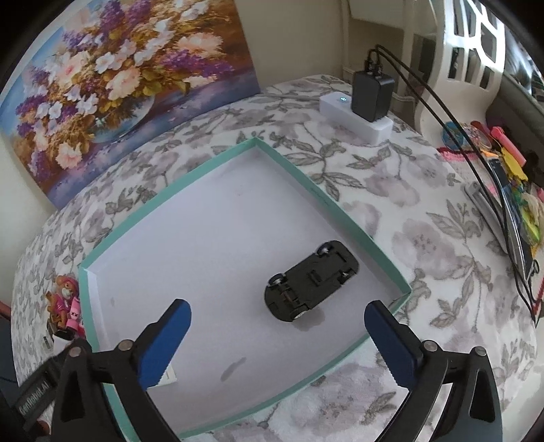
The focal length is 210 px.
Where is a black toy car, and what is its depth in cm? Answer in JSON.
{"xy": [311, 281], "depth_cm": 15.2}
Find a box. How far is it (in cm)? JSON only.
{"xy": [299, 177], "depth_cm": 20.1}
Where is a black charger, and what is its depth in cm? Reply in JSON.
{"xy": [372, 94], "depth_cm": 19.0}
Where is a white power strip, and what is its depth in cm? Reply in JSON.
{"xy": [377, 128], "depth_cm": 22.6}
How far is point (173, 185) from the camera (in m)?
0.216
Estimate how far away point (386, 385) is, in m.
0.125
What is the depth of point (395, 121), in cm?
27.3
